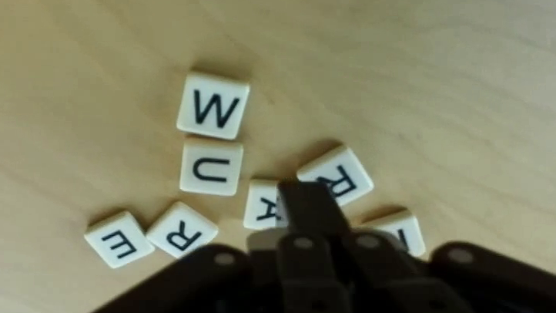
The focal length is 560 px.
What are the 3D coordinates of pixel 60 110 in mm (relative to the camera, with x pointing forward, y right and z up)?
(165, -66, 14)

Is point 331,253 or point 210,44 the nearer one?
point 331,253

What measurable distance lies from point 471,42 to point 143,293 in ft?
0.382

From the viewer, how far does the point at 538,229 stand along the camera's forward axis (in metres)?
0.209

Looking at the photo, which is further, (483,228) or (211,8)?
(483,228)

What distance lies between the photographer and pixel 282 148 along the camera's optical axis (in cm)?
18.1

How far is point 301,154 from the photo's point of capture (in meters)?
0.183

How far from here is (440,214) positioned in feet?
0.661

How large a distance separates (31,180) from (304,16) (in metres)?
0.101

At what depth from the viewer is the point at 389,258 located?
0.126 m

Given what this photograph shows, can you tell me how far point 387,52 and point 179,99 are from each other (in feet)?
0.202

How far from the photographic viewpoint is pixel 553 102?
0.594ft

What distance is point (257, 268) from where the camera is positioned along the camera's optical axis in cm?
12.7

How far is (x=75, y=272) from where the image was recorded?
20.1 cm

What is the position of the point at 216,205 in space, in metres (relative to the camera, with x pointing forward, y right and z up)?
(0.191, -0.021, -0.017)

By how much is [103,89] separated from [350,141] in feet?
0.255

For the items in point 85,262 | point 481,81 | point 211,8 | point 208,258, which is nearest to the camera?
point 208,258

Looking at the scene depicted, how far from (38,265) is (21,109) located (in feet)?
0.213

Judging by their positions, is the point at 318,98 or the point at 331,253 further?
the point at 318,98

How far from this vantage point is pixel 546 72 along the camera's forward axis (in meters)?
0.176

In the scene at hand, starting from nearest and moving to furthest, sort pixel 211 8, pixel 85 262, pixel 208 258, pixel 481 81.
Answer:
pixel 208 258 < pixel 211 8 < pixel 481 81 < pixel 85 262

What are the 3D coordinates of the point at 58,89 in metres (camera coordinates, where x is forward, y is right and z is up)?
(0.161, -0.065, 0.020)

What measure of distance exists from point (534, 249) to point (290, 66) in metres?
0.115
